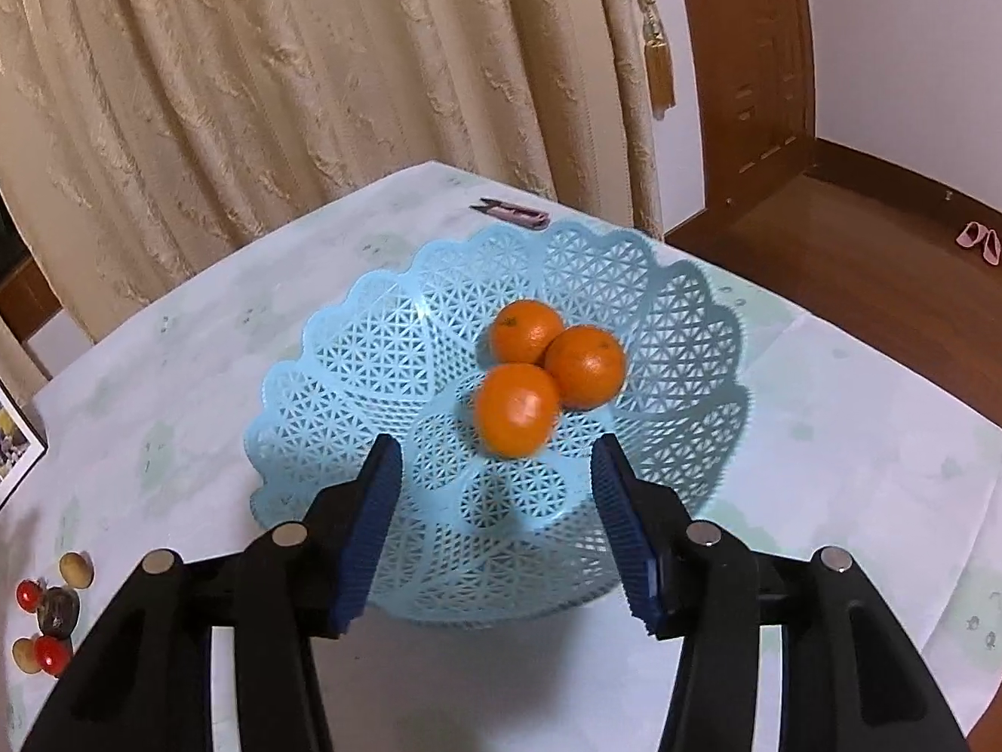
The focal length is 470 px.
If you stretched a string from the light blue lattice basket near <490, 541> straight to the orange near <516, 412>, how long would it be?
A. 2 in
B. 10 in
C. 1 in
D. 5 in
A
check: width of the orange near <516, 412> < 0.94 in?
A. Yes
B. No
B
